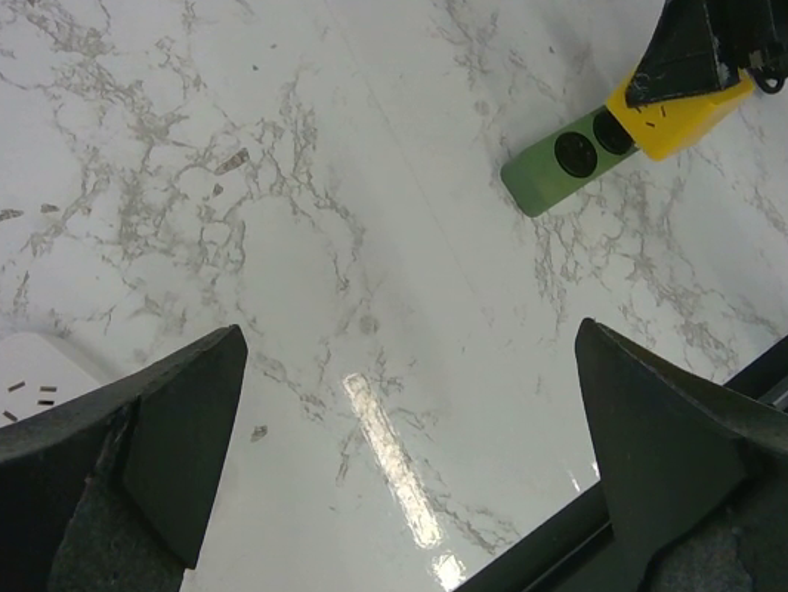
Question: Coming at the green socket strip at (x=552, y=169) from the side nearest the gripper: is that from the left or right in the image?
Answer: left

Question: To make more packing room between the gripper and the green socket strip at (x=552, y=169), which direction should the green socket strip at (x=552, y=169) be pushed, as seen from the camera, right or left?
Answer: right

